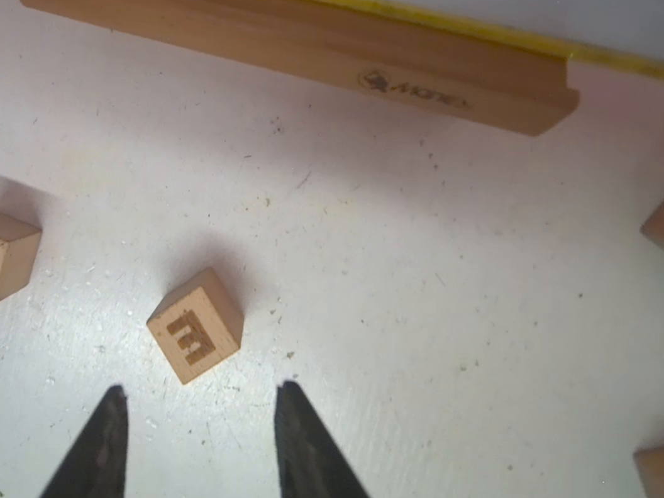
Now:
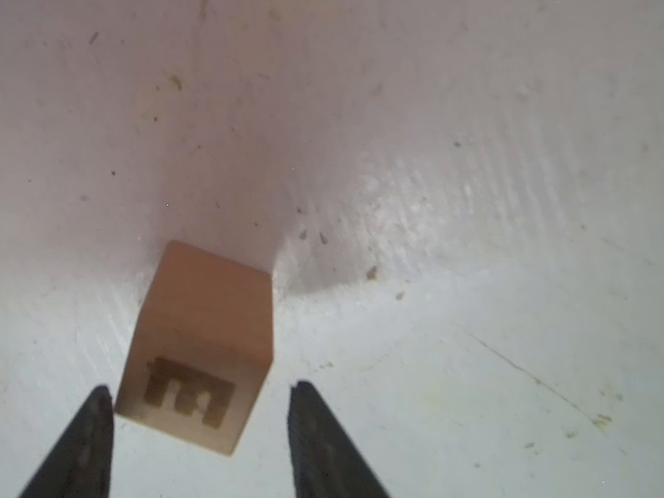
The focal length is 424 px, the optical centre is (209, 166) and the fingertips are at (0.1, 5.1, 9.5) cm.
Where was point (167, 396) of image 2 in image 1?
[179, 332]
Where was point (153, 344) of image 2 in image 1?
[192, 303]
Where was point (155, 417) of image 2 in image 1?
[164, 339]
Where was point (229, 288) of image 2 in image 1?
[227, 309]
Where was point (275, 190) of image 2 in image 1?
[274, 281]
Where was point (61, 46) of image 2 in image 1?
[231, 148]
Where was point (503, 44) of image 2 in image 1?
[402, 293]
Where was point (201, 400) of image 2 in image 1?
[194, 345]
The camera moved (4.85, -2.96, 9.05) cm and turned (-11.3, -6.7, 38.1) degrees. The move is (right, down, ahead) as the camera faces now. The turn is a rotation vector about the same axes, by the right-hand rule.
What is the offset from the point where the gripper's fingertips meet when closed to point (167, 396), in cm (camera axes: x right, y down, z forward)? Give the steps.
Same point in image 1: (179, 332)
Lens distortion: small
With the camera's turn undone = (179, 332) rotated by (11.3, 6.7, -38.1) degrees = (304, 217)
Parallax in y = 217 - 396 = -179 px
Pixels from centre = 217 - 166 = 51 px
Depth = (focal length * move down - pixels from centre * move ahead) / parallax = (424 * (-2.96) - 51 * 9.05) / (-179) = (-1255.04 - 461.55) / (-179) = -1716.59 / (-179) = 9.6 cm
Right of the camera ≈ -0.9 cm
Down from the camera ≈ 4.9 cm
From the fingertips = (right, down, depth) - fingertips = (-0.9, 4.9, 9.6) - (0.1, 5.1, 9.5) = (-1.0, -0.2, 0.1) cm
Would closing now pinch that exact spot? yes
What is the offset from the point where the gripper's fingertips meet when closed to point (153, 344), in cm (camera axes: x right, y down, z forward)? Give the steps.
Same point in image 1: (192, 303)
Lens distortion: small
With the camera's turn undone = (192, 303) rotated by (11.3, 6.7, -38.1) degrees = (297, 188)
Parallax in y = 188 - 344 = -156 px
Pixels from centre = 188 - 166 = 22 px
Depth = (focal length * move down - pixels from centre * move ahead) / parallax = (424 * (-2.96) - 22 * 9.05) / (-156) = (-1255.04 - 199.1) / (-156) = -1454.14 / (-156) = 9.3 cm
Right of the camera ≈ -1.2 cm
Down from the camera ≈ 3.7 cm
From the fingertips = (right, down, depth) - fingertips = (-1.2, 3.7, 9.3) - (0.1, 5.1, 9.5) = (-1.3, -1.4, -0.2) cm
Would closing now pinch that exact spot? maybe
